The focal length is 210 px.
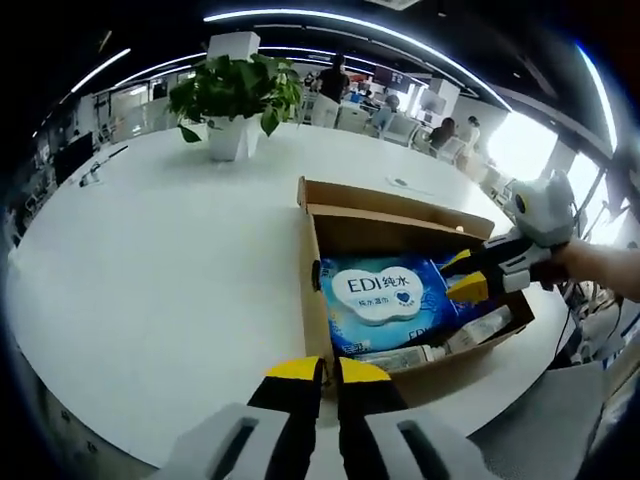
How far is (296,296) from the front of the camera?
244mm

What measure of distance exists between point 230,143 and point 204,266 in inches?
14.32

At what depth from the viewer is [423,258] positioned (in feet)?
0.88

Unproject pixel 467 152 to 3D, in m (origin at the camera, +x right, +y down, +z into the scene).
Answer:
(2.208, -1.747, 2.524)

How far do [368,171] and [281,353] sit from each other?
0.54 meters

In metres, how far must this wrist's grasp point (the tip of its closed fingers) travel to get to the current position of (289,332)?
0.10

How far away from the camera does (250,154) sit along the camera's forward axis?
495mm

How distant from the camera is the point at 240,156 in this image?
0.47 m

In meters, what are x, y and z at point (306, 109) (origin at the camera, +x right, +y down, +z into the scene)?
(-0.321, -2.049, 2.298)

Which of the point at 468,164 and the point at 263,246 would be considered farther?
the point at 468,164

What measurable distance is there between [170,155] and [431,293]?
0.76 m

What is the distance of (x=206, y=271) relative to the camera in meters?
0.24

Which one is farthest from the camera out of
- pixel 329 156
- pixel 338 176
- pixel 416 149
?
pixel 416 149

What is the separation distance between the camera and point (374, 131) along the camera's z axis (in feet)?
7.67

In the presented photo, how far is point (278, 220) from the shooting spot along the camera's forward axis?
1.089ft

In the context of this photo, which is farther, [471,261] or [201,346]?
[471,261]

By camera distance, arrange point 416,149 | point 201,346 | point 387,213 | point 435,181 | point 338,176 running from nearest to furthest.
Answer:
point 201,346 < point 387,213 < point 338,176 < point 435,181 < point 416,149

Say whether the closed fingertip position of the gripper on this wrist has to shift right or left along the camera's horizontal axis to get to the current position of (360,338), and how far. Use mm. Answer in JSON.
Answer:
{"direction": "right", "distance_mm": 31}

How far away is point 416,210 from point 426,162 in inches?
26.98

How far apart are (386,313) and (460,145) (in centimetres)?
326.5

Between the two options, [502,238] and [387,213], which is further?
[387,213]

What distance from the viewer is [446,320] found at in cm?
21.3

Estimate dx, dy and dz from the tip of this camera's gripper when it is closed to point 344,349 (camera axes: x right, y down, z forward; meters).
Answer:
(0.016, 0.030, 0.055)

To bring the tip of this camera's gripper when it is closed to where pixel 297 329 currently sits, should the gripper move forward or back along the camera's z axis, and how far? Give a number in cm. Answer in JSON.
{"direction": "forward", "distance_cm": 9.2}

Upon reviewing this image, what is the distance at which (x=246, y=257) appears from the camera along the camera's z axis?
267 millimetres

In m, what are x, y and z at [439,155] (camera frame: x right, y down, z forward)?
(1.554, -1.502, 2.432)

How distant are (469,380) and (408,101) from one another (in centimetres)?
420.7
